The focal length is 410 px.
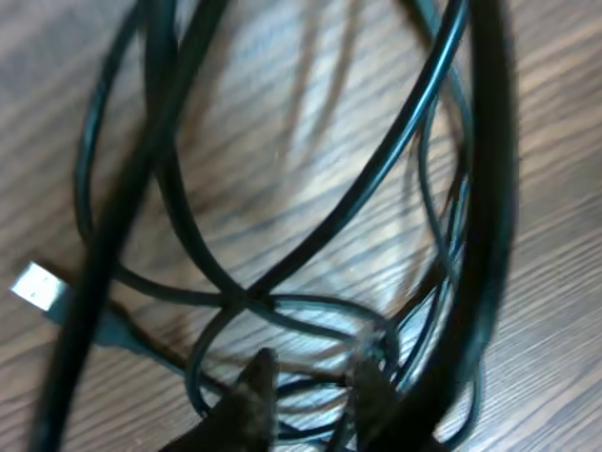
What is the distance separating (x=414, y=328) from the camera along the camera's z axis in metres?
0.182

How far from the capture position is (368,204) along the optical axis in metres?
0.162

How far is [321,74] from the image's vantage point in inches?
5.75

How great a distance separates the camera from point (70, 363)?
159mm

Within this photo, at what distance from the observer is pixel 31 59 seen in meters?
0.130

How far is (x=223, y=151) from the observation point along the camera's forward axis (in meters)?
0.148

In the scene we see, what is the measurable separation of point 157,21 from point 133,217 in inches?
2.60

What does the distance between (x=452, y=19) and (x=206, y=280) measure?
0.134 meters

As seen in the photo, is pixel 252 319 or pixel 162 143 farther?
pixel 252 319

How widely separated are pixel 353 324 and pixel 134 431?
102mm

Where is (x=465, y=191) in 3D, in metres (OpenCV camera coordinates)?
(0.069, -0.014, 0.166)

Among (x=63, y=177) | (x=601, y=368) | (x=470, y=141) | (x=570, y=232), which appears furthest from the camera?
(x=601, y=368)

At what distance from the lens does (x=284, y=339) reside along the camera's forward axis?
6.79 inches

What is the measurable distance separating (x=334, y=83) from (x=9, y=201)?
119mm

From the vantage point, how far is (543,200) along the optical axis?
176 millimetres

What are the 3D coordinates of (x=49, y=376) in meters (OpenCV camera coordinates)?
(-0.096, 0.058, 0.159)

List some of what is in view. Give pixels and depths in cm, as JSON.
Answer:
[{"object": "flat silver-tipped connector", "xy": [39, 288], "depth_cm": 14.8}]

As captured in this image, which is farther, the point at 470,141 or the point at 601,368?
the point at 601,368
